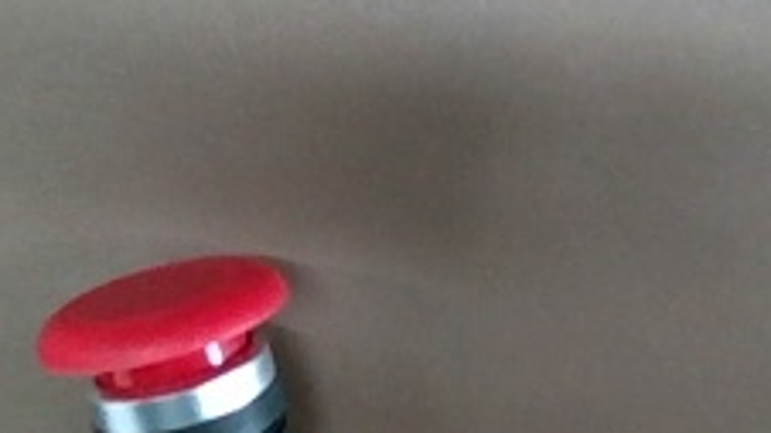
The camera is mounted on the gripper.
the red button at pixel (x=155, y=332) actual length (centimeters):
3.7
the red button at pixel (x=155, y=332) depth value (centimeters):
18.9
